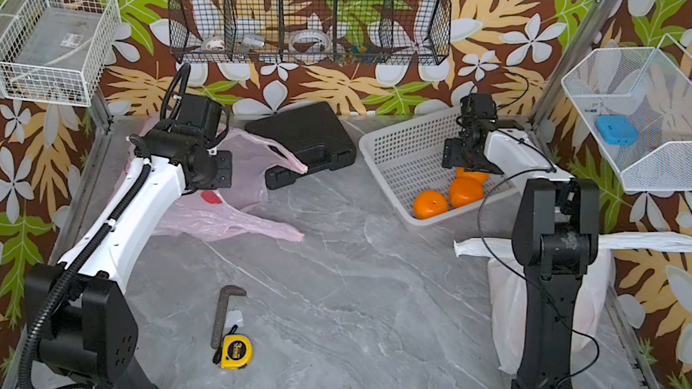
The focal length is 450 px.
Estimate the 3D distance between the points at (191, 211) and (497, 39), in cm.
80.8
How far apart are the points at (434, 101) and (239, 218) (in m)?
0.666
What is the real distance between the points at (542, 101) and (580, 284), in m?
0.711
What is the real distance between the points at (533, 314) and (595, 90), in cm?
64.2
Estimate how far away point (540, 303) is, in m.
0.641
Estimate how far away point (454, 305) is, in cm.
90.6
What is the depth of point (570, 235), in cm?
62.6
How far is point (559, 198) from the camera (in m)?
0.650
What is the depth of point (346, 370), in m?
0.830
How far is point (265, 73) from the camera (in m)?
1.161
